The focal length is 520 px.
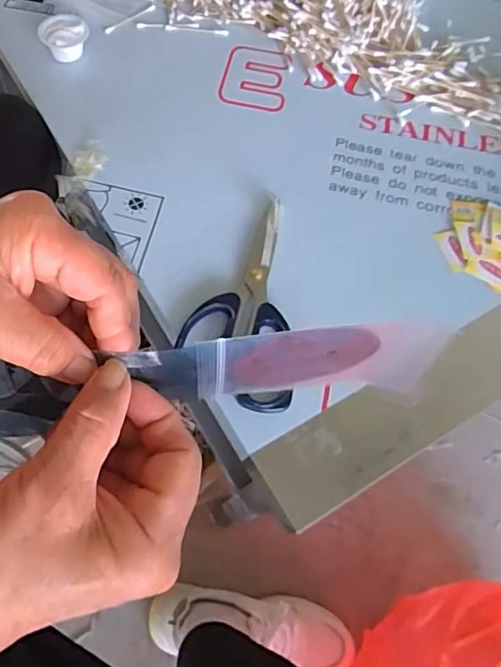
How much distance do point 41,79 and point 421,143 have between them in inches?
15.95

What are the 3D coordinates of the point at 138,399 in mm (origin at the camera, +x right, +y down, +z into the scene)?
(-51, 27, 225)

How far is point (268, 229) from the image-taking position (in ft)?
1.550

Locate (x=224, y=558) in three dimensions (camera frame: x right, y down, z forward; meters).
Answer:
(-0.055, 0.310, 0.809)

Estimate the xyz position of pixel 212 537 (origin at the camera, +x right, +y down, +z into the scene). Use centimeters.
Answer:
(-7.1, 28.5, 81.5)

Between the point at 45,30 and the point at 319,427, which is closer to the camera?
the point at 319,427

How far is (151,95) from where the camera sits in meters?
0.520

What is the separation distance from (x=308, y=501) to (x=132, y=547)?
22.8 centimetres

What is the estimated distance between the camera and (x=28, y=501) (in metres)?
0.180

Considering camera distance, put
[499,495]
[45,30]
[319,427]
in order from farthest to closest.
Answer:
[499,495] → [45,30] → [319,427]

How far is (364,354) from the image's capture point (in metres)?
0.255

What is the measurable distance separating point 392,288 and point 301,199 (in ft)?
0.365

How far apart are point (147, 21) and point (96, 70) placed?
3.88 inches

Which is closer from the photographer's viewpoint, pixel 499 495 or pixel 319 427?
pixel 319 427

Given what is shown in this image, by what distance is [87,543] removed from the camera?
0.614 ft

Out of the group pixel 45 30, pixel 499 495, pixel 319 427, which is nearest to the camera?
pixel 319 427

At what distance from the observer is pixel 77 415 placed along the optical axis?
0.195 metres

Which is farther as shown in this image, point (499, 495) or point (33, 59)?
point (499, 495)

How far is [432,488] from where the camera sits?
0.913m

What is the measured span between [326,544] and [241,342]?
0.707 m

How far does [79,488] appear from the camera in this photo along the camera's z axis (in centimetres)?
18.8

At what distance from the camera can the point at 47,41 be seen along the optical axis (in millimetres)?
487

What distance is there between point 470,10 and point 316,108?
0.260 meters
